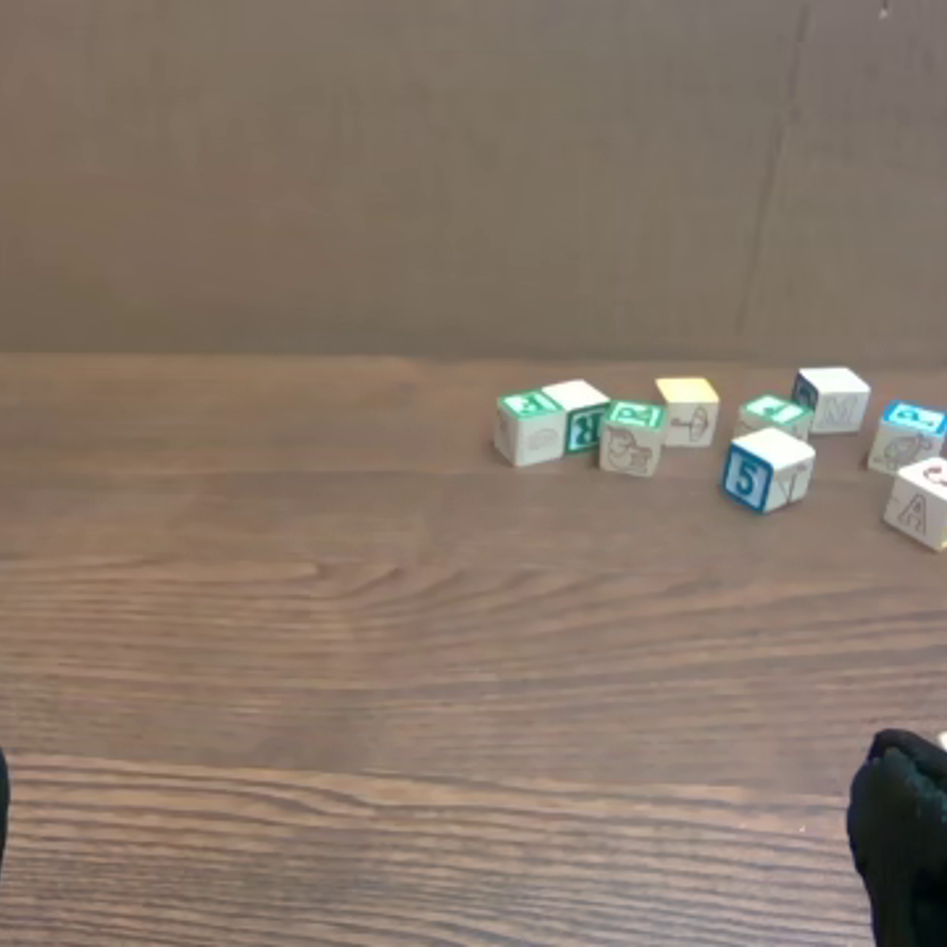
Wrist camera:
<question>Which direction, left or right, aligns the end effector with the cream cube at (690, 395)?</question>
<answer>right</answer>
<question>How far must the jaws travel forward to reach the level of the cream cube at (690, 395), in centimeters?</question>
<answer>38.3 cm</answer>
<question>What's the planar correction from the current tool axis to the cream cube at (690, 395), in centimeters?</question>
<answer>16.4 cm to the right and 10.0 cm down</answer>
